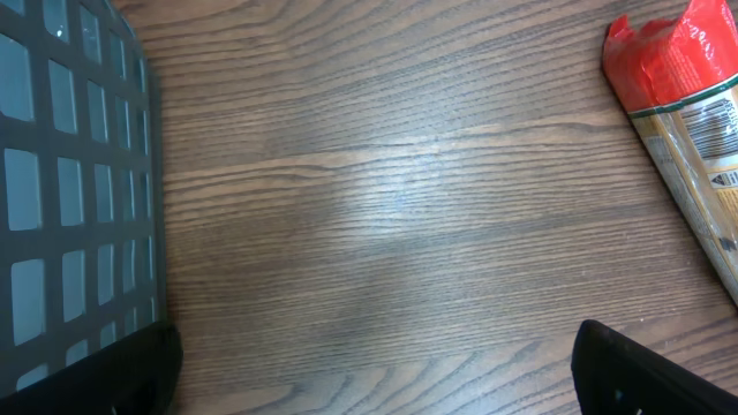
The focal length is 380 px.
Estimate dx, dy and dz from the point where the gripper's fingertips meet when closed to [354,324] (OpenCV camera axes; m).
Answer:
(-0.011, 0.050, 0.174)

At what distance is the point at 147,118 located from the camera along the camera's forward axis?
0.755 ft

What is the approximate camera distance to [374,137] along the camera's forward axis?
268 mm

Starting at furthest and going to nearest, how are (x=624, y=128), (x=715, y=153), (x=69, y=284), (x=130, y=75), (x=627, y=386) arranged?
(x=624, y=128)
(x=715, y=153)
(x=130, y=75)
(x=69, y=284)
(x=627, y=386)

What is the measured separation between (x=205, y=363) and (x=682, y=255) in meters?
0.363

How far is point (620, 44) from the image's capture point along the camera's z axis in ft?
0.854

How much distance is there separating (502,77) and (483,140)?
0.048 m

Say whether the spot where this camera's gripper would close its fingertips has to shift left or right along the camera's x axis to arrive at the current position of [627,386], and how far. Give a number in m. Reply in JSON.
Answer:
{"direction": "right", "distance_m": 0.049}

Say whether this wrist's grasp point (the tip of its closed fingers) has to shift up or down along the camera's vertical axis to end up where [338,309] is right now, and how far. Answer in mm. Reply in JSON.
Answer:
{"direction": "down", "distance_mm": 38}

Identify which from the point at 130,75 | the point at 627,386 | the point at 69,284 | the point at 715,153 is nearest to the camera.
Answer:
the point at 627,386

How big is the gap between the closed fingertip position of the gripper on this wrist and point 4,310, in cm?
11.5

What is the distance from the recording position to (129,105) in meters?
0.206

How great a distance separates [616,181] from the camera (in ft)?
0.916

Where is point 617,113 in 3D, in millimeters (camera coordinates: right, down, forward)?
(185, -71, 278)

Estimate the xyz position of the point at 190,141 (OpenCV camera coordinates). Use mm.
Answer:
(-126, -47, 261)

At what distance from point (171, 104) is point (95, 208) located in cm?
11.8

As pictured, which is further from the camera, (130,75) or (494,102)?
(494,102)

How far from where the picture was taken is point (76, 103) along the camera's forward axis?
155 mm

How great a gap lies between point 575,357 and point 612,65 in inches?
10.11

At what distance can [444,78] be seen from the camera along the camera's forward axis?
0.270 meters

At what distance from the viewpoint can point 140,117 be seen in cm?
22.2

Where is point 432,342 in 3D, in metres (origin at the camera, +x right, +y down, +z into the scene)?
(0.045, 0.098, 0.273)

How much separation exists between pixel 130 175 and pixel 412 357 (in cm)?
21.7

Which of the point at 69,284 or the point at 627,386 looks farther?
the point at 69,284

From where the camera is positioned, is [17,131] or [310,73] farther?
[310,73]

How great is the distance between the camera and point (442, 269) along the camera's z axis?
0.272m

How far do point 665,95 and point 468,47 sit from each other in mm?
132
